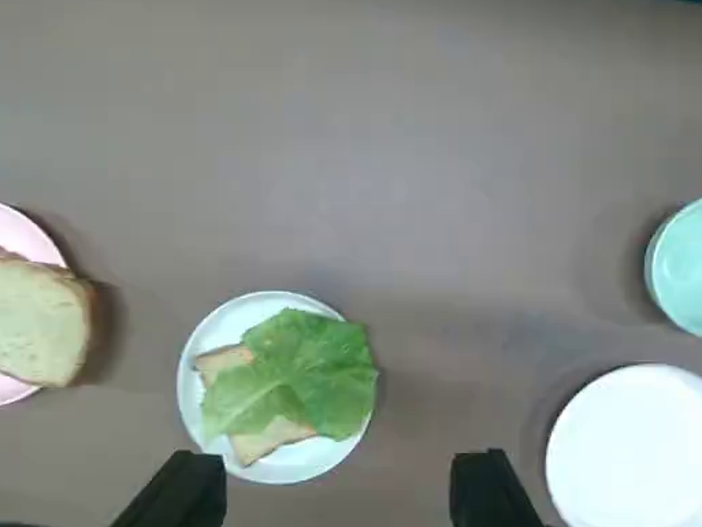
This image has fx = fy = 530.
Prompt: So how far away from us is the small round white plate at (195, 389) in this picture (centimetres)? Roughly is fine.
Response: As far as I can tell, the small round white plate at (195, 389) is 50 centimetres from the camera.

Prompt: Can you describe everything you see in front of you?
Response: I see a grey-brown surface with a white plate near the middle holding a slice of bread topped with a green leaf of lettuce. On the left is a pink plate with bread on it, partly out of view. On the right are a turquoise round dish and a plain white round plate, and two dark gripper fingers show at the bottom edge.

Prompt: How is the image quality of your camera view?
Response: Slightly soft, with dull, uneven lighting.

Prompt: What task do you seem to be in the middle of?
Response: I seem to be making a sandwich.

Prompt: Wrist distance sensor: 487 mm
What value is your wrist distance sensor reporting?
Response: My wrist distance sensor reads 487 mm.

